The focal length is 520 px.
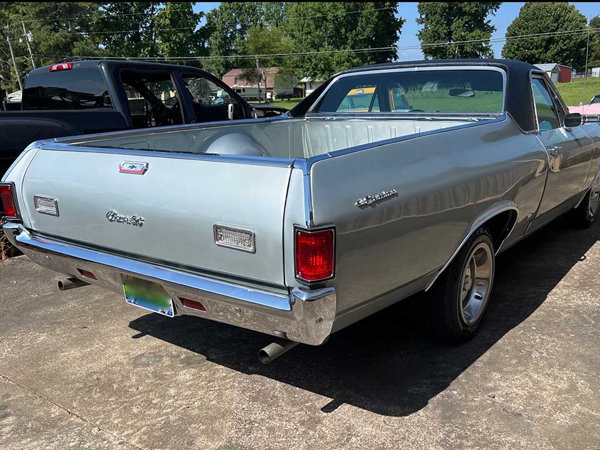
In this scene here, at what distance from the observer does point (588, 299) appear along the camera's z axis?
3995 mm

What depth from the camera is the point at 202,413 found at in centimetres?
270

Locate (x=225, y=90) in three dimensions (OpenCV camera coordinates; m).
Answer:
(-1.00, -1.83, 7.04)

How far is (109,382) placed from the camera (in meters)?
3.00

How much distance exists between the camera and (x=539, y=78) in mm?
4513

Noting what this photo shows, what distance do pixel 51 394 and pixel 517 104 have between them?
366 cm

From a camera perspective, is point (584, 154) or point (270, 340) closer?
point (270, 340)

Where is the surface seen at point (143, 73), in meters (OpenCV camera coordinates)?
(-1.80, -1.74, 5.98)

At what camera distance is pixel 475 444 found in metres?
2.40

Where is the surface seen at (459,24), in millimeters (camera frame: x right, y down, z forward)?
(22784, -28662, 73613)

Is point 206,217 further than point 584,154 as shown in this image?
No

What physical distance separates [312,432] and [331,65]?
68.9 meters

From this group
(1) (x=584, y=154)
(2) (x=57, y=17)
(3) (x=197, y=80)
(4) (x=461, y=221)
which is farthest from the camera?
(2) (x=57, y=17)

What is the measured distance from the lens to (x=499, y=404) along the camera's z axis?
2.70m

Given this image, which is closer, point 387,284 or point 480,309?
point 387,284

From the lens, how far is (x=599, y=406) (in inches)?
104

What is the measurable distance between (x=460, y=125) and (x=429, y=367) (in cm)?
147

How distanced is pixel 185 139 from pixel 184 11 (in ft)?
213

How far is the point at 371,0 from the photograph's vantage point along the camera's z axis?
2677 inches

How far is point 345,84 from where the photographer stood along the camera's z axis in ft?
16.4

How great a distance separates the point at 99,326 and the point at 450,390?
2.44 metres

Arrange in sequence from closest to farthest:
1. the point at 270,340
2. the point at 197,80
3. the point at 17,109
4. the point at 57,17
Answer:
the point at 270,340 < the point at 197,80 < the point at 17,109 < the point at 57,17

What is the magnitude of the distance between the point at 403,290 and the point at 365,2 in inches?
2829
